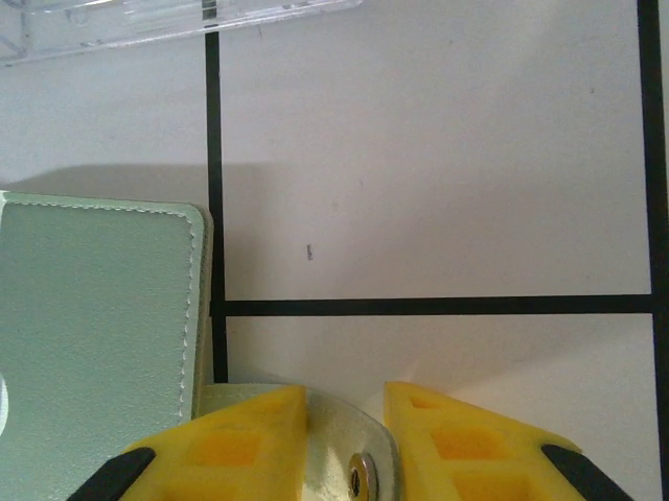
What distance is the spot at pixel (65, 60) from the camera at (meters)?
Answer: 0.117m
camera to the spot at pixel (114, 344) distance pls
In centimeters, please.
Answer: 9.3cm
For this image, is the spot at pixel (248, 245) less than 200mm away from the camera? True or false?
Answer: true
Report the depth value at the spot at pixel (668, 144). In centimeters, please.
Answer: 8.5cm
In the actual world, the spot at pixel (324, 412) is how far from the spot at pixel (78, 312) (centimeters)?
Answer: 6.2cm
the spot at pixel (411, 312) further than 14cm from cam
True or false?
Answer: false
